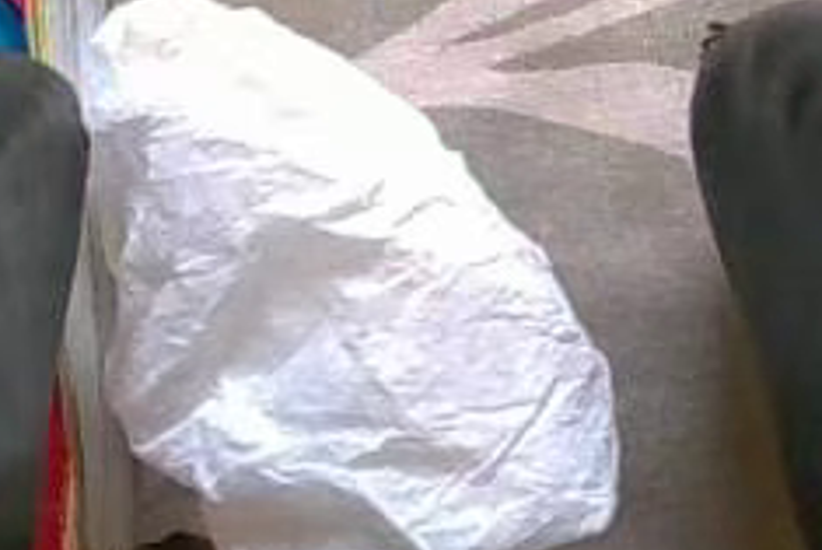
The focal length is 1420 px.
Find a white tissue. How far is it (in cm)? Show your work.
Pixel: (351, 359)
Edges: (133, 448), (473, 179)
Apparent size = √((473 − 133)² + (448 − 179)²) = 434 px
Actual size ≈ 3.2 cm
Distance from the camera = focal length × actual size / apparent size = 1420 × 3.2 / 434 = 10.5 cm
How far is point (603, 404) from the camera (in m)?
0.10
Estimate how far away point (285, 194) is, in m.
0.10
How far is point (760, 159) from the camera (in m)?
0.09
